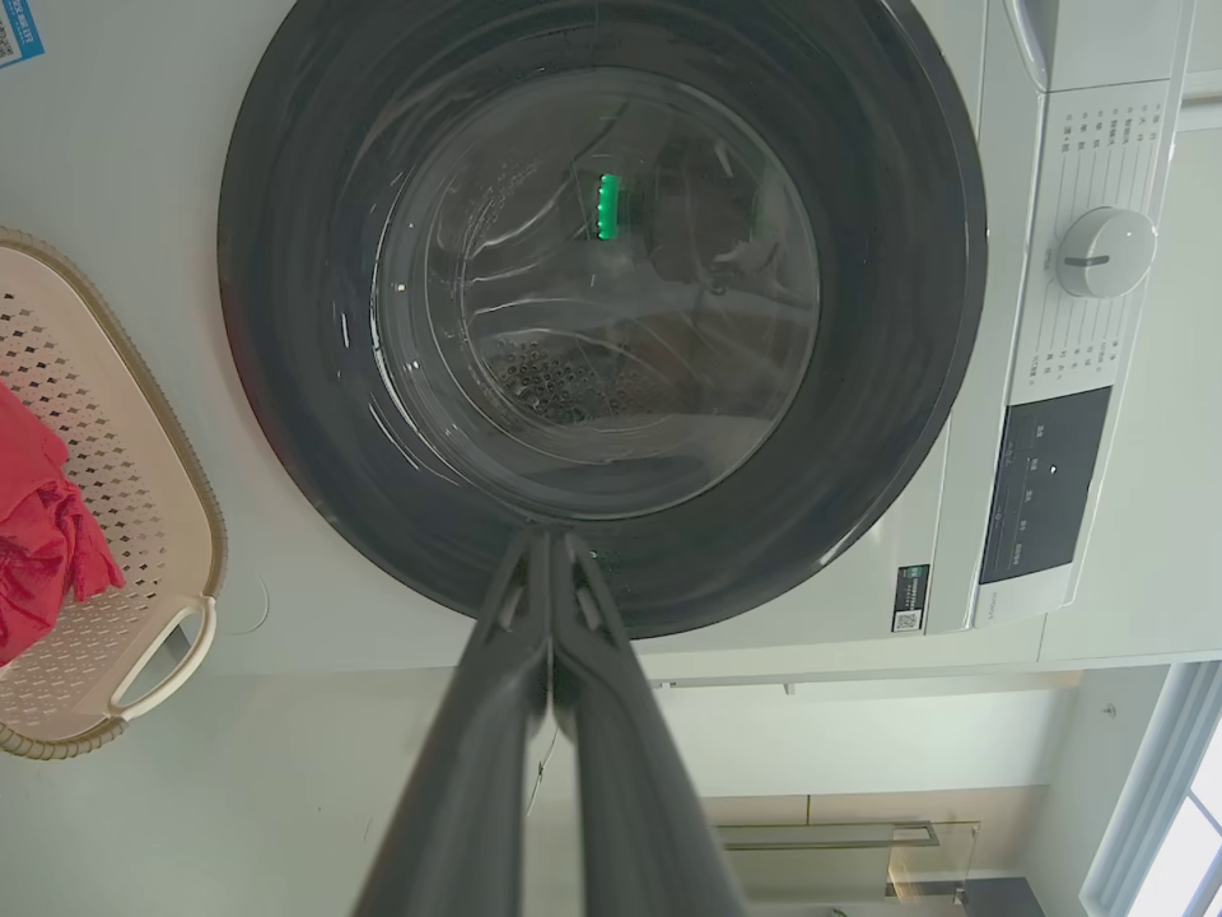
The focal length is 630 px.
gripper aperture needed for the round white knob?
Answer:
about 5.3 centimeters
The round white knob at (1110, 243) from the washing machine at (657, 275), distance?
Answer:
about 25.7 centimeters
